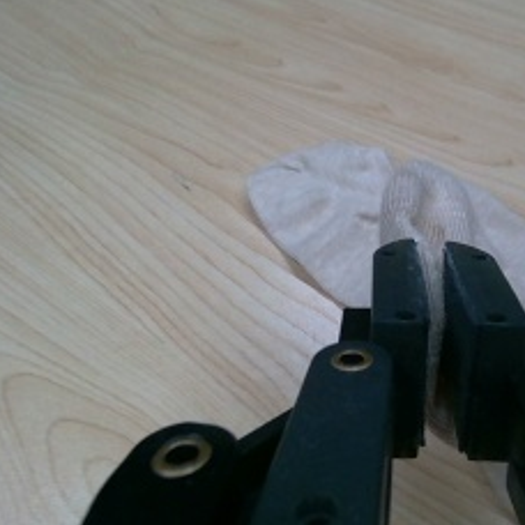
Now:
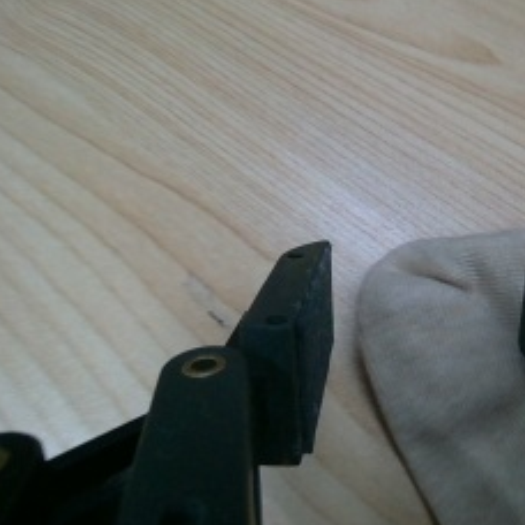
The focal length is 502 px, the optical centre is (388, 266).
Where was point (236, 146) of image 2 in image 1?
[202, 125]
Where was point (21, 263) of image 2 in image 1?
[92, 170]
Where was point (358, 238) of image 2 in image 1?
[258, 157]
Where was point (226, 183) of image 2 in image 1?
[196, 139]
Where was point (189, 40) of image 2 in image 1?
[183, 85]
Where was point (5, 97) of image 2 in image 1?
[87, 110]
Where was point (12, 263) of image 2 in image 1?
[88, 170]
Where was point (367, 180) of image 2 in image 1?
[266, 136]
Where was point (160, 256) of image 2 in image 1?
[160, 166]
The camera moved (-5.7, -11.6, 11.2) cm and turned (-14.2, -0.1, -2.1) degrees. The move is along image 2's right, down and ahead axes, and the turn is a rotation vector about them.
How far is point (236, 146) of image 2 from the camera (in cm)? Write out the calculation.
In image 1: (202, 125)
Lens distortion: small
With the camera's turn undone = (202, 125) rotated by (14.2, 0.1, 2.1) degrees = (190, -30)
Disparity in y = -30 - 146 = -176 px
Pixels from centre = -30 - 266 = -296 px
Depth = (focal length × move down - pixels from centre × move ahead) / disparity = (502 × (-11.6) - (-296) × 11.2) / (-176) = (-5823.2 - (-3315.2)) / (-176) = -2508 / (-176) = 14.2 cm
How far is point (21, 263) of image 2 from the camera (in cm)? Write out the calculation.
In image 1: (92, 170)
Lens distortion: small
With the camera's turn undone = (92, 170) rotated by (14.2, 0.1, 2.1) degrees = (74, 20)
Disparity in y = 20 - 263 = -243 px
Pixels from centre = 20 - 266 = -246 px
Depth = (focal length × move down - pixels from centre × move ahead) / disparity = (502 × (-11.6) - (-246) × 11.2) / (-243) = (-5823.2 - (-2755.2)) / (-243) = -3068 / (-243) = 12.6 cm
